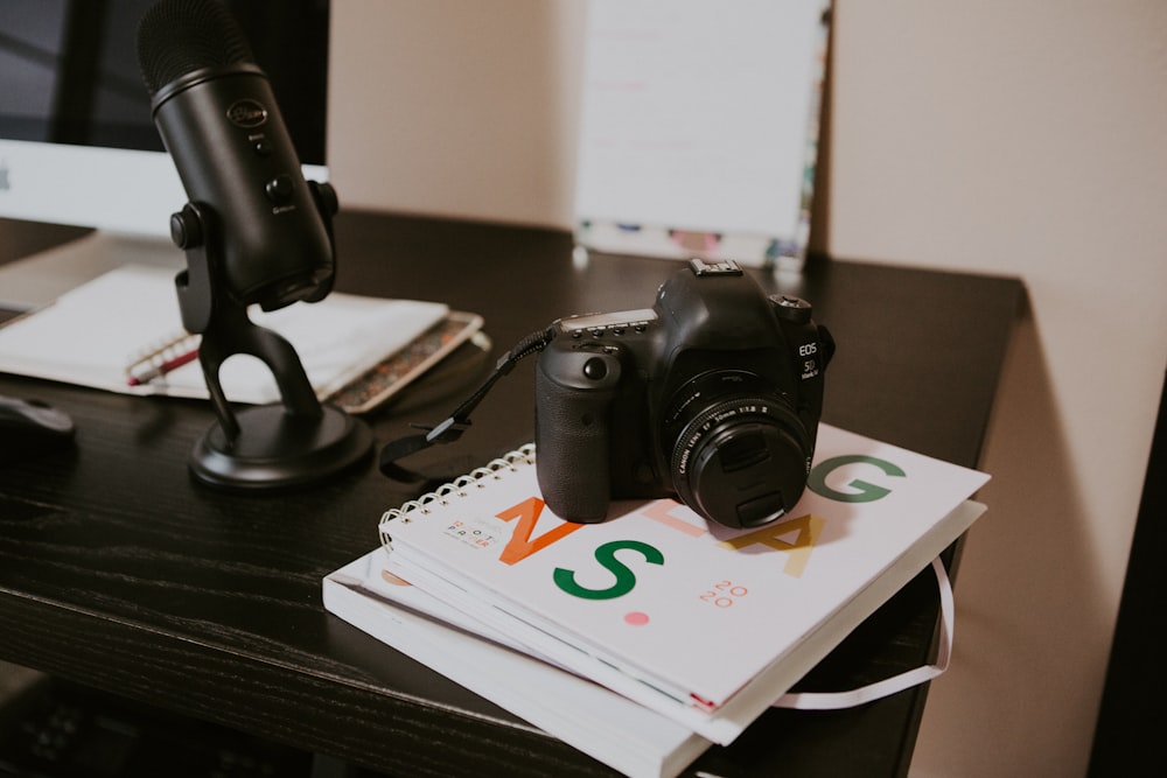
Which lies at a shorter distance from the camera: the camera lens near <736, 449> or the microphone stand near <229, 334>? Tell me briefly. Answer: Going with the camera lens.
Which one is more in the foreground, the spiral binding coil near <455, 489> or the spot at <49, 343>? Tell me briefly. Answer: I'd say the spiral binding coil near <455, 489>.
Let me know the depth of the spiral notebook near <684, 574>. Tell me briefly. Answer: Roughly 75.5 cm.
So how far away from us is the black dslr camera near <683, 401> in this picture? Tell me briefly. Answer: About 78.6 cm from the camera.
